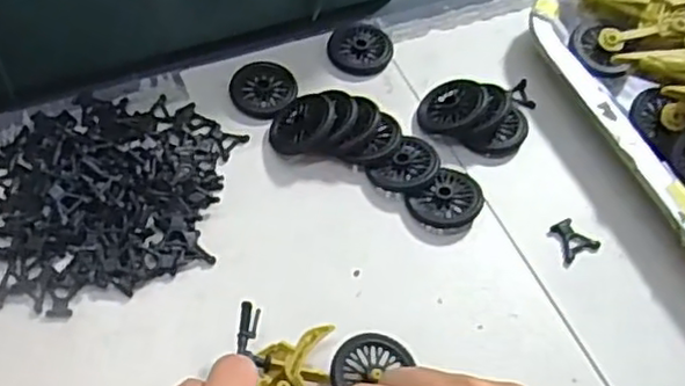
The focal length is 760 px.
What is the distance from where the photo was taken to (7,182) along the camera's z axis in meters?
0.37

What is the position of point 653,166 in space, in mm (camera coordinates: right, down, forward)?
(150, -13, 388)

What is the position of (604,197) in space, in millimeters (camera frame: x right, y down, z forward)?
(132, 3, 403)

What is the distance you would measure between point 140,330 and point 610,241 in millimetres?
233

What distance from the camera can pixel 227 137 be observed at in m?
0.41

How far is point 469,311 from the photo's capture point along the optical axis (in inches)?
14.22

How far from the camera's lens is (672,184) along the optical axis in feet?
1.25

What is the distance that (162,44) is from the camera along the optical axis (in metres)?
0.44

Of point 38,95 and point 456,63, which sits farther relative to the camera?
point 456,63

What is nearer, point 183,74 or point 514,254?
point 514,254

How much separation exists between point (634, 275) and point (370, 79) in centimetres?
17.3

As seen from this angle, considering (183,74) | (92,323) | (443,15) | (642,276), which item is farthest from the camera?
(443,15)

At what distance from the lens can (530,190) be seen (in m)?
0.40

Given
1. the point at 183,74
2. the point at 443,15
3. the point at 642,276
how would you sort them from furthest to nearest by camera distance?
the point at 443,15
the point at 183,74
the point at 642,276

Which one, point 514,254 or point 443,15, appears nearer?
point 514,254

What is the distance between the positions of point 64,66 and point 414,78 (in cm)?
20.0

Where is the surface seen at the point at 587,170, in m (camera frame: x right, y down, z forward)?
(0.127, -0.011, 0.412)

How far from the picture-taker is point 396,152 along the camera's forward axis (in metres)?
0.40

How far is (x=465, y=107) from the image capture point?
1.345 feet

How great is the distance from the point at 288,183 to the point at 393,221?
58 mm

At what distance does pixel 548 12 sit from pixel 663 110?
0.285 ft

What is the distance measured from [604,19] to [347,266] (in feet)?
0.70

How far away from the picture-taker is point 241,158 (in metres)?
0.40
